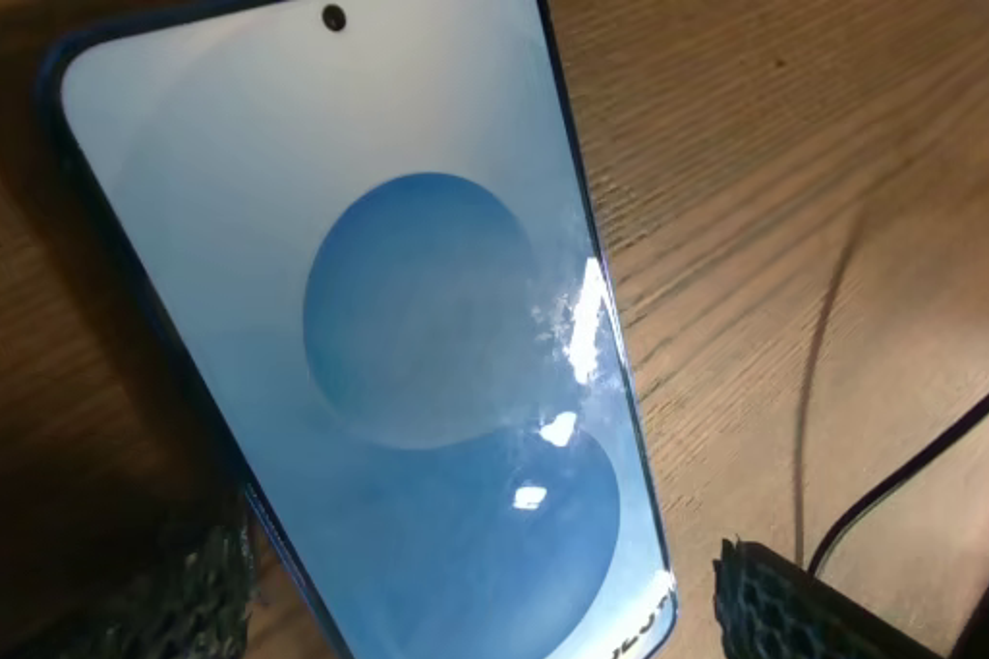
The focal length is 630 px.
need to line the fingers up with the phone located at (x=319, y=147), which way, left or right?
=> left
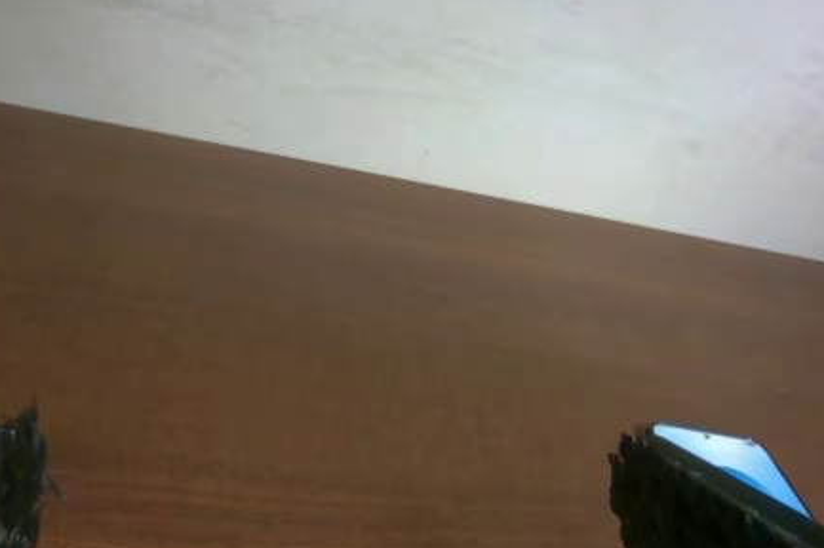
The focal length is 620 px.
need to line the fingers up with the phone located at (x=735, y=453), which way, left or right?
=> right
